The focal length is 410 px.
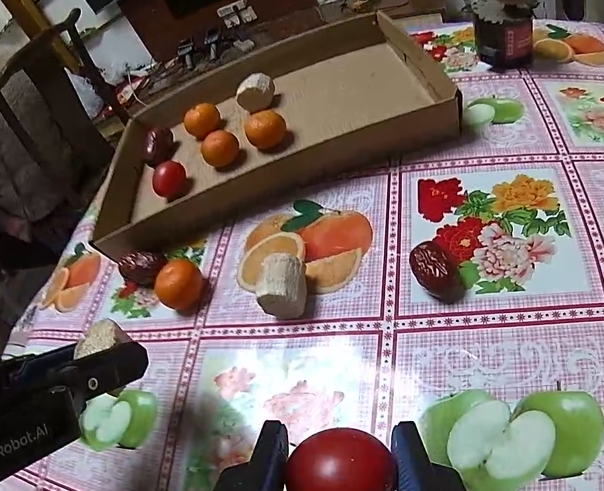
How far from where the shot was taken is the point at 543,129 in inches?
10.09

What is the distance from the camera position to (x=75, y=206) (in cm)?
111.1

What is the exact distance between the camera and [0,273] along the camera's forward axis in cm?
144.5

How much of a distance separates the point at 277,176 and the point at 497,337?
181mm

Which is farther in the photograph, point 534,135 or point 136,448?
point 534,135

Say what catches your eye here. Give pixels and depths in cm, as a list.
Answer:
- red tomato [341,476]: 9.1 cm

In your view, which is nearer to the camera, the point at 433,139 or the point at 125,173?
the point at 433,139

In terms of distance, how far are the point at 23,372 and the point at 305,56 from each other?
39.2cm

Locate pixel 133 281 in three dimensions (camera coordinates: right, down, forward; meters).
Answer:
(-0.130, 0.023, 0.293)

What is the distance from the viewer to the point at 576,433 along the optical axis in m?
0.133

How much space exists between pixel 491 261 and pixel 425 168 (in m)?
0.092

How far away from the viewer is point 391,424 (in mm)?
170

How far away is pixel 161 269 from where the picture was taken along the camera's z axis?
28.9 cm

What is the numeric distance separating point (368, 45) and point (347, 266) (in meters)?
0.292

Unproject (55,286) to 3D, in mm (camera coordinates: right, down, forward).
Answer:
(-245, 28, 349)

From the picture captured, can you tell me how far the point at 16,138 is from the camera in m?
0.912

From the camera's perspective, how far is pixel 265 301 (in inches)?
8.66

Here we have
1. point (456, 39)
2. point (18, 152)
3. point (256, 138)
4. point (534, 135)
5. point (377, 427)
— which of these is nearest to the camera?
point (377, 427)
